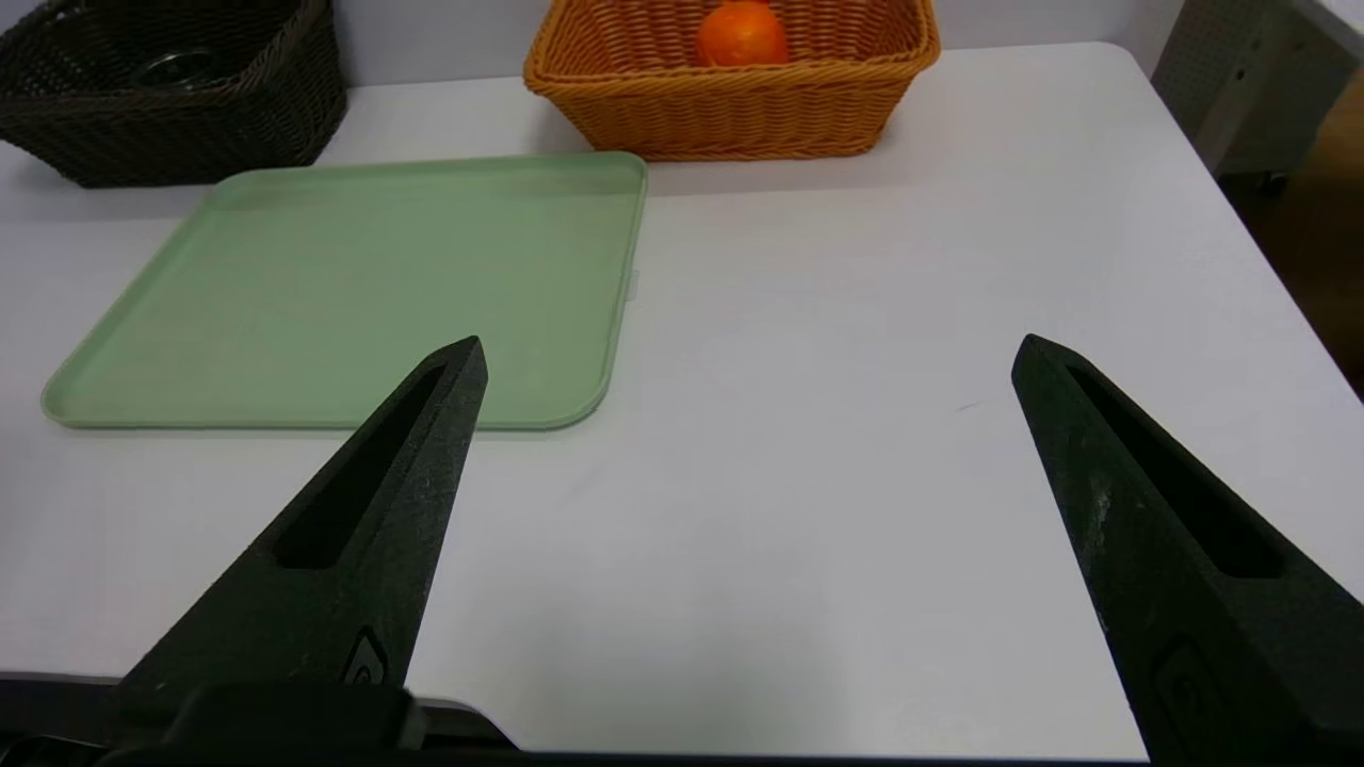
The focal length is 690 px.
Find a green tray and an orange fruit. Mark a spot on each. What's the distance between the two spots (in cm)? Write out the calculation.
Green tray: pixel (334, 267), depth ≈ 50.8 cm
Orange fruit: pixel (741, 38), depth ≈ 51.2 cm
Difference across the image ≈ 34.6 cm
Depth difference = 51.2 - 50.8 = 0.4 cm
Distance = √(difference across the image² + depth difference²) = √(34.6² + 0.4²) = 34.6 cm
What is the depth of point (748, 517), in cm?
35.2
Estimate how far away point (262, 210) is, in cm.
56.5
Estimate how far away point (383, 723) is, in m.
0.055
